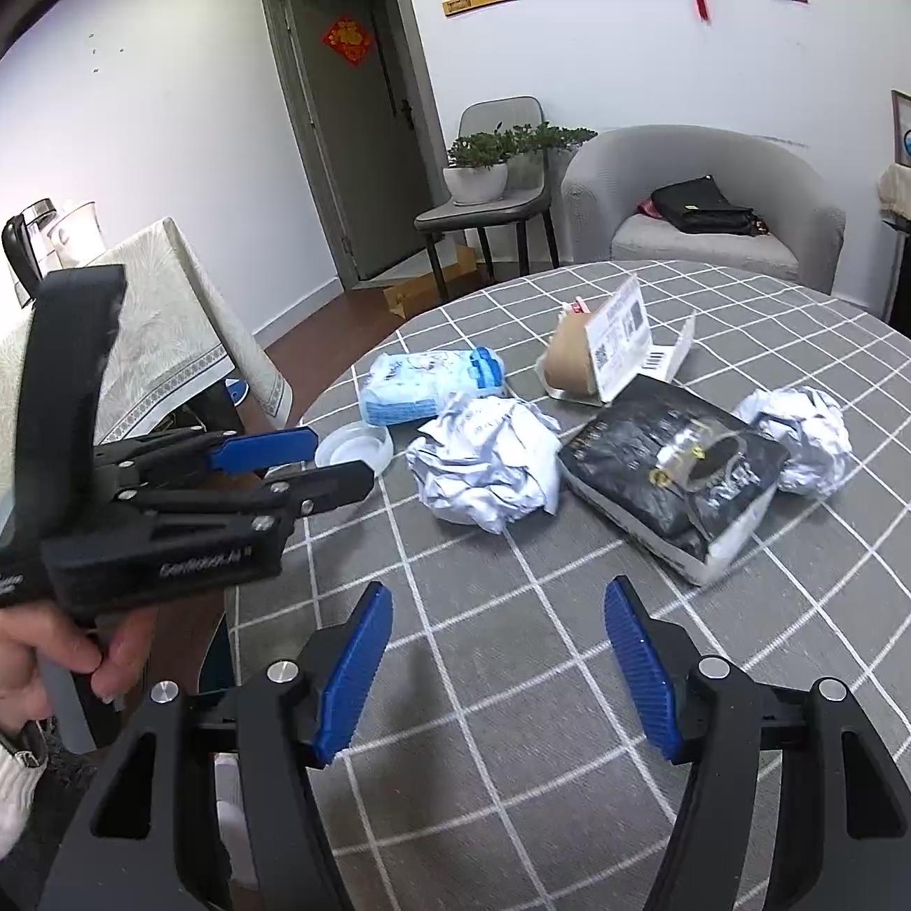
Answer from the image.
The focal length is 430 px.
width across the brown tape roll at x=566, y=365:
0.021m
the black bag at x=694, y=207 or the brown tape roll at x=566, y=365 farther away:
the black bag
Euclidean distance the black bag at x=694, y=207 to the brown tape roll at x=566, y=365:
1.141m
